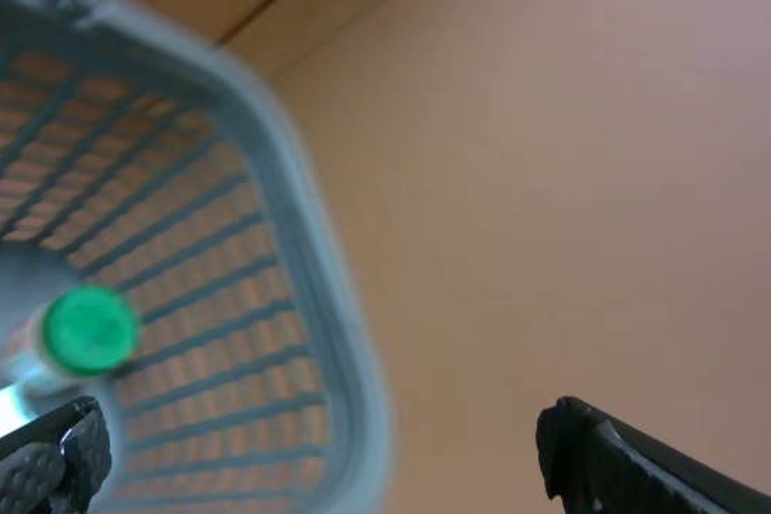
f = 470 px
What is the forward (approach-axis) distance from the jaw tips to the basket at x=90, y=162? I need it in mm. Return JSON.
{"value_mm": 257}
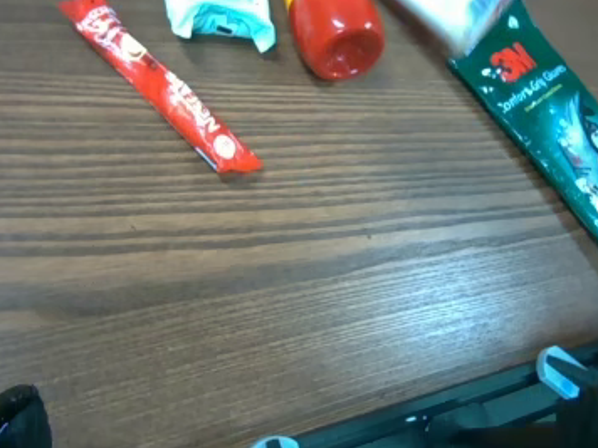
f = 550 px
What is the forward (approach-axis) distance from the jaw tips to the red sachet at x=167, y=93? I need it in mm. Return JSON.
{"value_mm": 259}
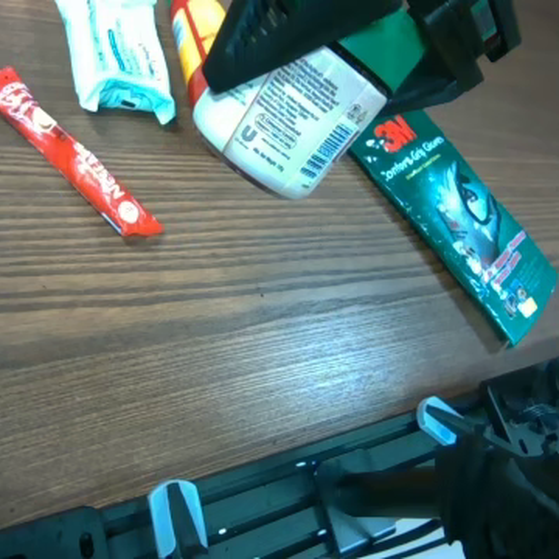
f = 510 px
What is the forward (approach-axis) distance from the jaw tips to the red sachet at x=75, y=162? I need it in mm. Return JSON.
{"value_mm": 259}
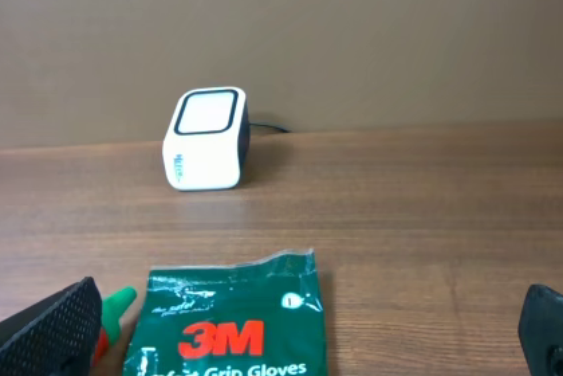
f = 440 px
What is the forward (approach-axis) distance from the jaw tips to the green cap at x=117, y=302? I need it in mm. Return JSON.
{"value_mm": 176}
